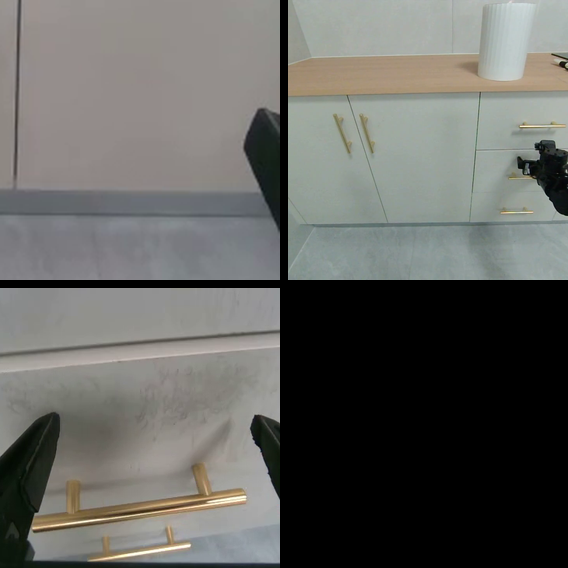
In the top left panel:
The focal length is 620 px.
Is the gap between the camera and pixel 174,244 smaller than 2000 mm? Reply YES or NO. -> YES
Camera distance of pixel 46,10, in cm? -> 67.9 cm
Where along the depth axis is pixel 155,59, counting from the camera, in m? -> 0.749 m
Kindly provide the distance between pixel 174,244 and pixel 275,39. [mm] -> 384 mm
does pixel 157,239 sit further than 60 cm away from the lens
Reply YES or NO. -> YES
